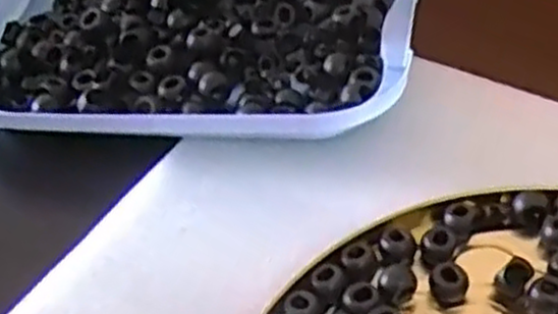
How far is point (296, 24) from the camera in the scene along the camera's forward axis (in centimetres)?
46.4

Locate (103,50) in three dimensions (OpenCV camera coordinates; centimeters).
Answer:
(-9.5, -5.7, 45.4)

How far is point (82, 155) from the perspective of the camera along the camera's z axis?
0.513 m

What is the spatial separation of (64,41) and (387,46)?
7.04 inches

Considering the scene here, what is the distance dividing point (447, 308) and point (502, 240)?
0.049 metres

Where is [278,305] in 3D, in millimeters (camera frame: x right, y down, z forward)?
(0, 64, 346)

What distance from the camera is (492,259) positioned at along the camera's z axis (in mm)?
374

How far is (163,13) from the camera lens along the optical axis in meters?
0.465

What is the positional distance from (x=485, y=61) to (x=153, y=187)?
366 mm

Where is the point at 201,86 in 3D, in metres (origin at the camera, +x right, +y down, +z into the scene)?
(-0.040, -0.037, 0.436)

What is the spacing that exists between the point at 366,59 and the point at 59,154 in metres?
0.196

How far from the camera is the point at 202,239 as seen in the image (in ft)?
1.291

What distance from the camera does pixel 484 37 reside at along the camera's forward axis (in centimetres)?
66.8

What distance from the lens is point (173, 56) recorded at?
445 mm

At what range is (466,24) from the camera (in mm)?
663

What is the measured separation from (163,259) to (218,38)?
0.433 ft

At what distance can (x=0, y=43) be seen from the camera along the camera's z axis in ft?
1.541
